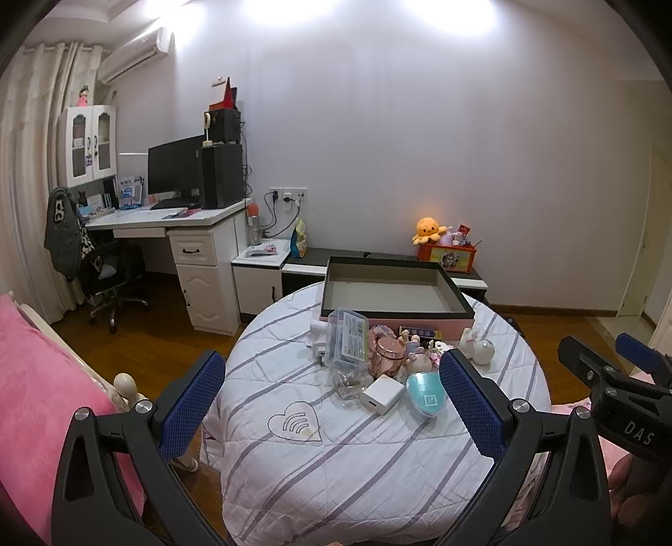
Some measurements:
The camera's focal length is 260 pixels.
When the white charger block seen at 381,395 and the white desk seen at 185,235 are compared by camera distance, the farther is the white desk.
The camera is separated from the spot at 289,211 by 1.621 m.
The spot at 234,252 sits 1.444 m from the camera.
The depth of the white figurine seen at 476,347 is 0.371 m.
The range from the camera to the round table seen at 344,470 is 0.228 m.
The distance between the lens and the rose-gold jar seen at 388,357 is 0.347 m.
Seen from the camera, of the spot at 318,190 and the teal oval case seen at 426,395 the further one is the spot at 318,190.
